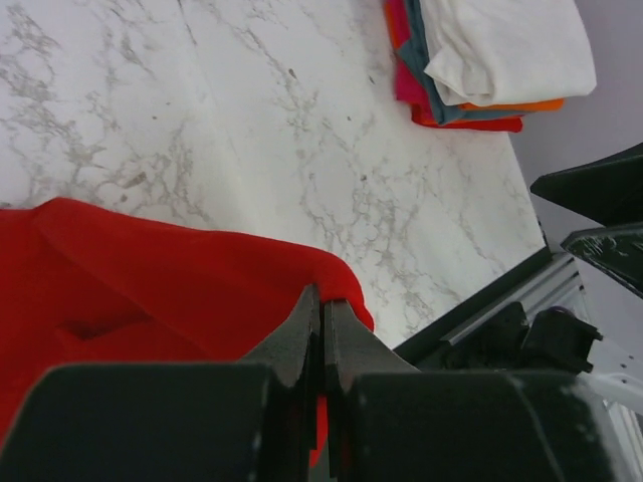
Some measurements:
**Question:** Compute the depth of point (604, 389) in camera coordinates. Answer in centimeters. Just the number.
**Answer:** 46.9

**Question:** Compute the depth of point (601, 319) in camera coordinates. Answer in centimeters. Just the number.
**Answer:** 76.6

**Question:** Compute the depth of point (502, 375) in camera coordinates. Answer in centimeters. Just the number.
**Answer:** 3.3

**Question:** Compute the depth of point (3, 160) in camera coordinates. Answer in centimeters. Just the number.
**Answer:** 34.0

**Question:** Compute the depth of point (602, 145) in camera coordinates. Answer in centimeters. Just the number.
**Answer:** 65.9

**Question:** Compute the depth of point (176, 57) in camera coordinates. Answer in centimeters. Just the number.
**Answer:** 42.8

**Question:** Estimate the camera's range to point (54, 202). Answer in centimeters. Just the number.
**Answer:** 30.3

